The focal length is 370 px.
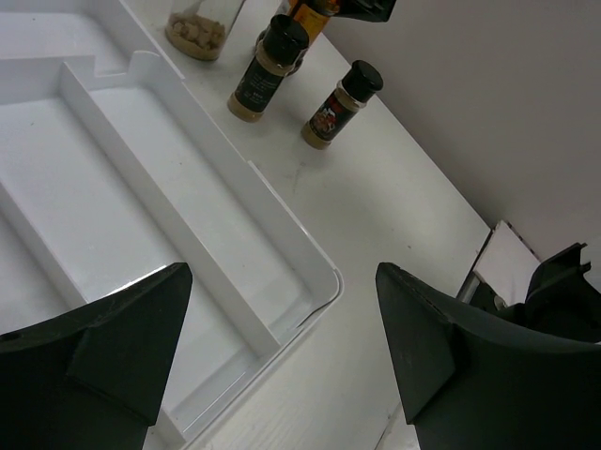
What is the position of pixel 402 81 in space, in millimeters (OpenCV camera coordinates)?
(193, -265, 646)

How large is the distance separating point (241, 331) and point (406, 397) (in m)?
0.174

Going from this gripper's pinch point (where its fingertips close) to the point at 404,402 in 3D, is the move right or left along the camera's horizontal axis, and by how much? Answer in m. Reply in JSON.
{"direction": "right", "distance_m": 0.039}

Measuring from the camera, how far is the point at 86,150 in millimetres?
275

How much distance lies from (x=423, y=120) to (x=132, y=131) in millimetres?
516

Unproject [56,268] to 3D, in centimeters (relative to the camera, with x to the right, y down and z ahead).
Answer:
(-13.4, 2.2, 20.5)

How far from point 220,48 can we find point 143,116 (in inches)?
5.98

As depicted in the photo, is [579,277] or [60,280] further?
[579,277]

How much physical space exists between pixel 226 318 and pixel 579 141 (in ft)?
1.875

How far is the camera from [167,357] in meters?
0.124

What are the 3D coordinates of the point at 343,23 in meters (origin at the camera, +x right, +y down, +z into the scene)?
(0.091, -0.378, 0.665)

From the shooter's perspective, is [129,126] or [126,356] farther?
[129,126]

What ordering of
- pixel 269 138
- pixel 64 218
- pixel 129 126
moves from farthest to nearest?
pixel 269 138 → pixel 129 126 → pixel 64 218

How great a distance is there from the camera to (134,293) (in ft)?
0.347

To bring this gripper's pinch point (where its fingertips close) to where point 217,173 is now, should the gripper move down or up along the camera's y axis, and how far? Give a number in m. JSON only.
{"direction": "up", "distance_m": 0.068}

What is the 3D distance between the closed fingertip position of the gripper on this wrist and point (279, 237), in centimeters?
17.2

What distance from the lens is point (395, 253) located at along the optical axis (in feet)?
1.406

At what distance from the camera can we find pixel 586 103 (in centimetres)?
51.1

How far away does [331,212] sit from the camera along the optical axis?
0.403 metres

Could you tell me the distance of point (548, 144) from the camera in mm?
555

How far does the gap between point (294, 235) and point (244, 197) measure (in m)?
0.058

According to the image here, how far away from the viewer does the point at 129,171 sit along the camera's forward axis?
0.895 feet

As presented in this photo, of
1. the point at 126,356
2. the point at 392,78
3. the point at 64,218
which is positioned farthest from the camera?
the point at 392,78

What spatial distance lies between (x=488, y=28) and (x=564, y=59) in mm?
114

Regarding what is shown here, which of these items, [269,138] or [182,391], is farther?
[269,138]

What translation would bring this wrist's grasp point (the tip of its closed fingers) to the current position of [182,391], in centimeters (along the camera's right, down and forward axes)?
(-6.5, 8.5, 8.1)

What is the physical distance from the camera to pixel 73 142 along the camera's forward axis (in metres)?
0.273
